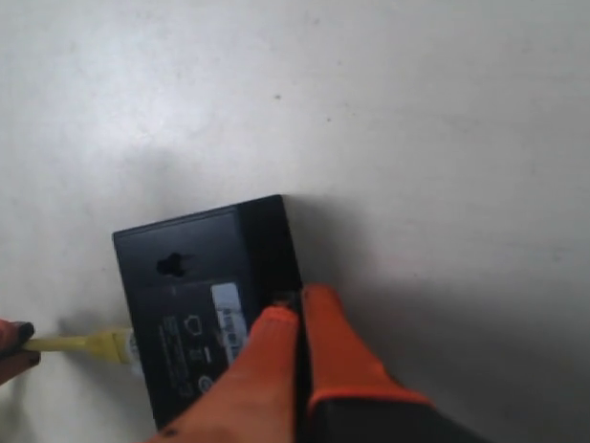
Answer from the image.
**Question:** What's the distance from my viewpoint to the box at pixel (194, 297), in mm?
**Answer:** 129 mm.

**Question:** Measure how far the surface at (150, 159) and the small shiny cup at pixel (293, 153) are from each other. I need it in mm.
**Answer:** Not in the image.

